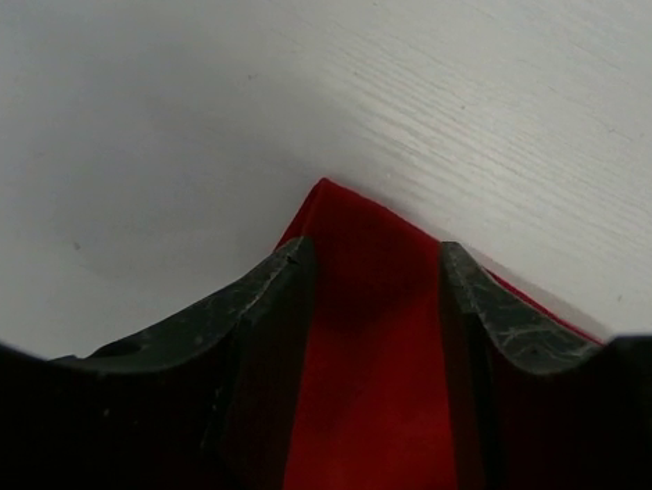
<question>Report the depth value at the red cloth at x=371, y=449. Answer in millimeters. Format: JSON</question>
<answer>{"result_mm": 177}</answer>
